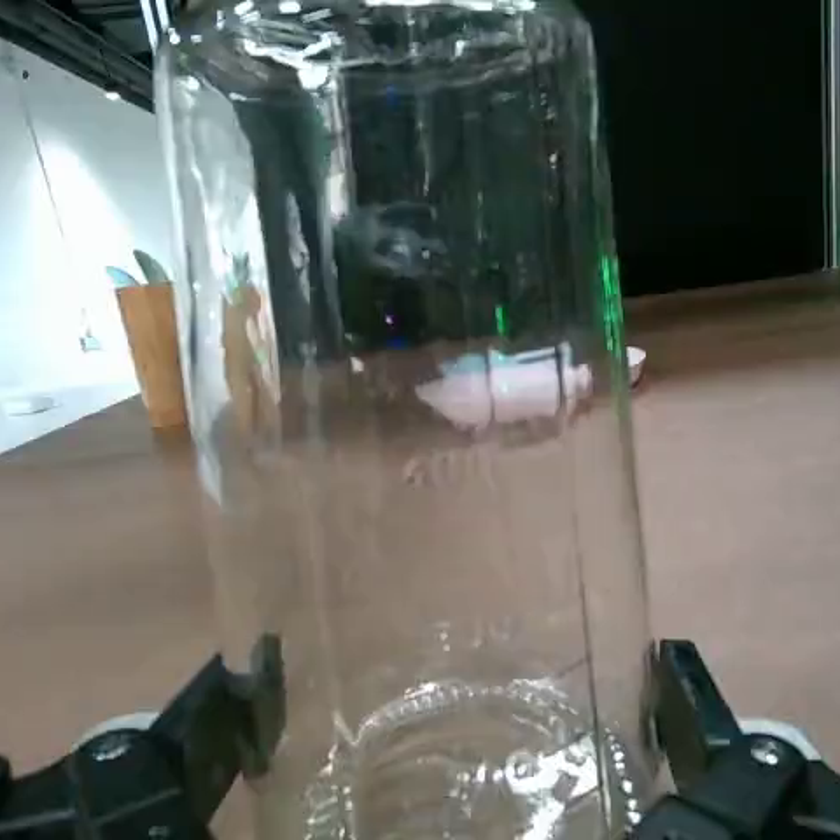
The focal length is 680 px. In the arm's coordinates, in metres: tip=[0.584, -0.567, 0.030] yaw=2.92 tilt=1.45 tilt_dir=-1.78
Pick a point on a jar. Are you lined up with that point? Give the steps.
Jar: pixel (401, 401)
Spot straight below the gripper: (486, 759)
Offset right in the image ≈ 0.001 m
Offset up in the image ≈ -0.025 m, ignoring height (the point only appears above the landing spot because of the viewpoint)
Image right, in the arm's axes = (cos(yaw), sin(yaw)) = (cos(2.92), sin(2.92)) = (-0.976, 0.220)
Image up, in the arm's axes = (-sin(yaw), cos(yaw)) = (-0.220, -0.976)
Move = offset right × image right + offset up × image up = 0.001 × (-0.976, 0.220) + (-0.025) × (-0.220, -0.976) = (0.005, 0.025) m
Goal = tip + move = (0.584, -0.567) + (0.005, 0.025) = (0.589, -0.542) m
Distance to move = √(0.005² + 0.025²) = 0.025 m
Lined up (within 0.02 m)? 0.025 ≥ 0.02, so no
